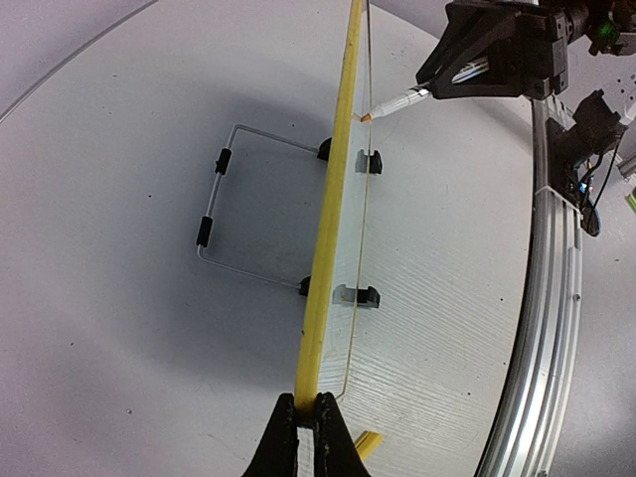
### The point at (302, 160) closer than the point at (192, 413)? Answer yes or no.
No.

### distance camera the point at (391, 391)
28.6 centimeters.

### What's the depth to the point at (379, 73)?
47.1 centimeters.

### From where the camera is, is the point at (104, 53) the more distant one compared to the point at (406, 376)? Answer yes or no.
Yes.

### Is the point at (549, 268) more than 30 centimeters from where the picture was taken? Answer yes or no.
Yes.

